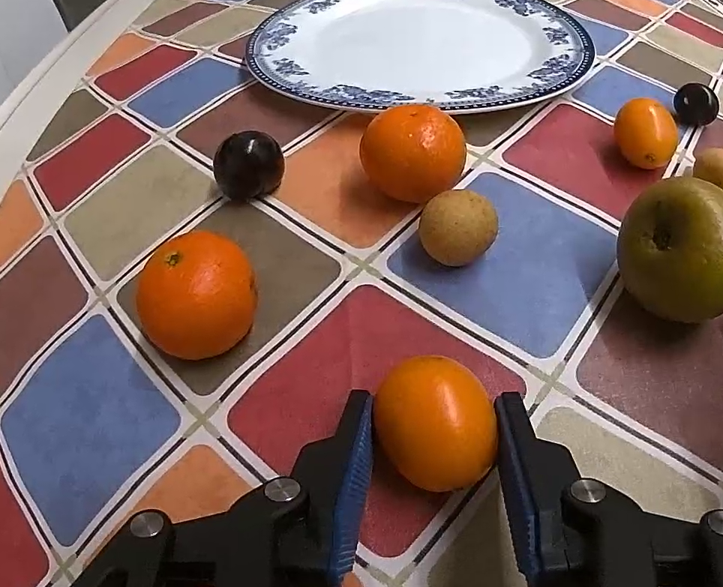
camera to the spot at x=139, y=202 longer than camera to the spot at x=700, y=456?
yes

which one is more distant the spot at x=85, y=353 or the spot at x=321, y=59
spot at x=321, y=59

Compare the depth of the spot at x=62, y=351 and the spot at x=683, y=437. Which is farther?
spot at x=62, y=351

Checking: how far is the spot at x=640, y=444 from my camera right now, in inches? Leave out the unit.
4.5

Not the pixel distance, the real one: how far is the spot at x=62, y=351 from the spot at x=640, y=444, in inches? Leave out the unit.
8.2

